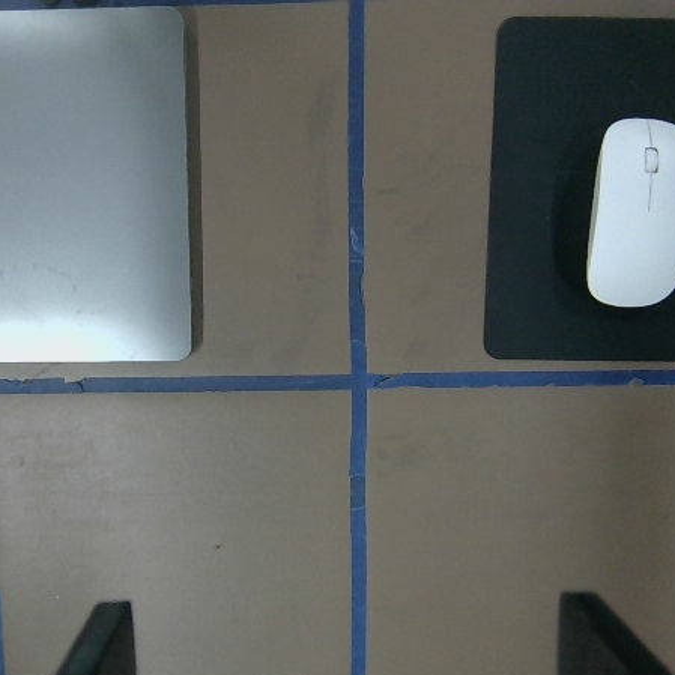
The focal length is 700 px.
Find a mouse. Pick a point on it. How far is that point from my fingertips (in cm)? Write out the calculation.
Where the fingertips would meet: pixel (341, 612), depth: about 16.0 cm
Mouse: pixel (642, 202), depth: about 40.7 cm
Forward = object depth - fingertip depth = 40.7 - 16.0 = 24.7 cm
Right of the fingertips: about 19.4 cm
Down from the fingertips: about -15.0 cm
Total distance = sqrt(forward^2 + right^2 + down^2) = sqrt(24.7^2 + 19.4^2 + (-15.0)^2) = 34.8 cm
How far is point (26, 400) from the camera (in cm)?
45.2
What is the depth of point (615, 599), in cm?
46.4
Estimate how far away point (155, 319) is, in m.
0.44
